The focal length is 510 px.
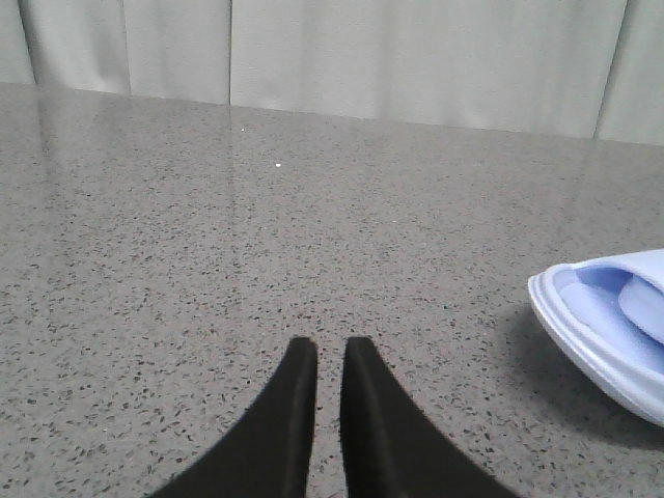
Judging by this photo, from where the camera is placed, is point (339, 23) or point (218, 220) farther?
point (339, 23)

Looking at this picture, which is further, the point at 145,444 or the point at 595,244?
the point at 595,244

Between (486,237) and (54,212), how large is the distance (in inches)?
11.45

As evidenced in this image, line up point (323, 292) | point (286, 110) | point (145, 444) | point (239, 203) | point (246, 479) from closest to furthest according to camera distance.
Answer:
point (246, 479) → point (145, 444) → point (323, 292) → point (239, 203) → point (286, 110)

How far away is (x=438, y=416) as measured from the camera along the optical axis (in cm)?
20.7

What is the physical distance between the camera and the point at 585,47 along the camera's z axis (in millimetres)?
584

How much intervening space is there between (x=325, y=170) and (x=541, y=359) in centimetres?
25.9

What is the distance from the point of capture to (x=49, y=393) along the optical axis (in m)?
0.200

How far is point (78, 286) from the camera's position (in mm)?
265

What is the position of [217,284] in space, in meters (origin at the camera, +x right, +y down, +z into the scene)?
(-0.063, 0.030, 0.277)

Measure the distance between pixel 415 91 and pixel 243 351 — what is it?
0.463 m

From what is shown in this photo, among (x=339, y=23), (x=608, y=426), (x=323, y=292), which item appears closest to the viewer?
(x=608, y=426)

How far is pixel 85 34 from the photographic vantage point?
598 millimetres

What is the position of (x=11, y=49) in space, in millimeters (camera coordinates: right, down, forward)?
(-378, -211, 607)

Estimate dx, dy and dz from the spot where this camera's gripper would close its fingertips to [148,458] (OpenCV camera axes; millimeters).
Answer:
(-63, 46, 62)

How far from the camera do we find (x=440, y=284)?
0.975 ft

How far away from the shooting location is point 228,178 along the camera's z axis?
41.6 centimetres

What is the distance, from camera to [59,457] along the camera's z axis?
0.176 m

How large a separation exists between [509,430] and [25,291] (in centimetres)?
23.5

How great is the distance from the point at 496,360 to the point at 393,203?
180 millimetres

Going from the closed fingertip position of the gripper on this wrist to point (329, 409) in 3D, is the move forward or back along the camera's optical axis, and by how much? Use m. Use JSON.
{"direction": "forward", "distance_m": 0.089}

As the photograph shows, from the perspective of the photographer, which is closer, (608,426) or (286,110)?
(608,426)

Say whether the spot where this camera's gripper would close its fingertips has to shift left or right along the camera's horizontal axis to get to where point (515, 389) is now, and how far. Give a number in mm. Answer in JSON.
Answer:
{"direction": "right", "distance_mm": 80}

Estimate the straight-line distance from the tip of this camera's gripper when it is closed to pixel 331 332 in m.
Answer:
0.133

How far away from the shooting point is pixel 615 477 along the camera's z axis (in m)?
0.188

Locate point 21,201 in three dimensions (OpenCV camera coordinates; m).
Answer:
(-0.209, -0.018, 0.346)

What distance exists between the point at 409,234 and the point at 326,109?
31.7 centimetres
